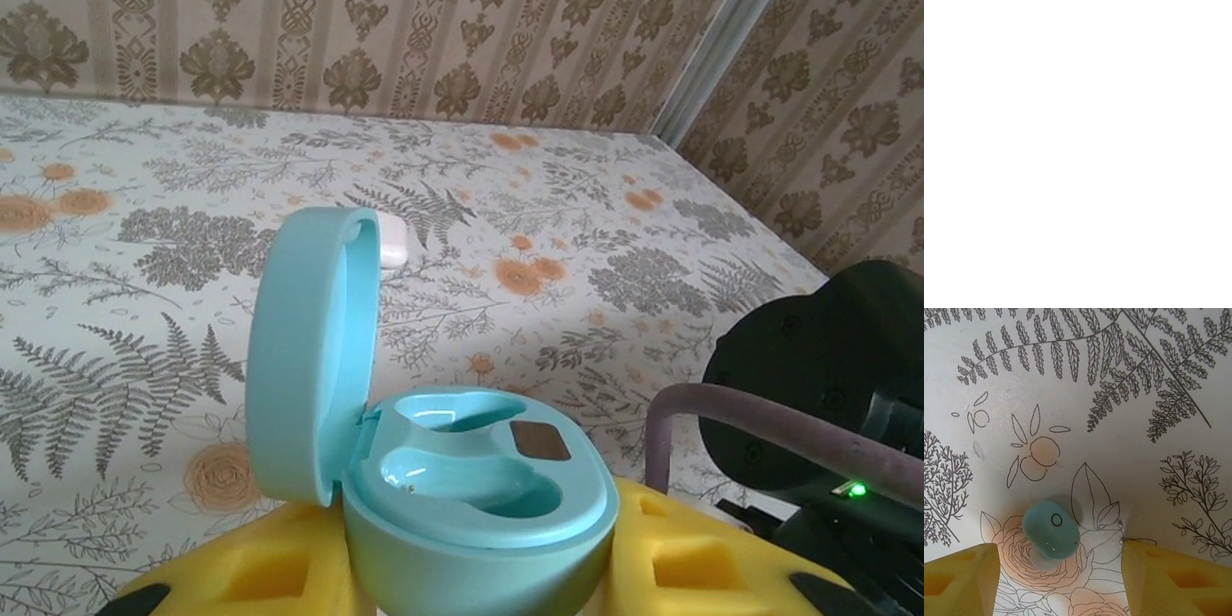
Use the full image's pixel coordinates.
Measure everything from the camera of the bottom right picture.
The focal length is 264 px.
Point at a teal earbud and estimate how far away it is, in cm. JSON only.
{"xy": [1050, 529], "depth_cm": 8.8}
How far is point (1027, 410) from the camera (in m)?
0.086
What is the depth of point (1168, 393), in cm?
7.5
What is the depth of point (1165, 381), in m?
0.074
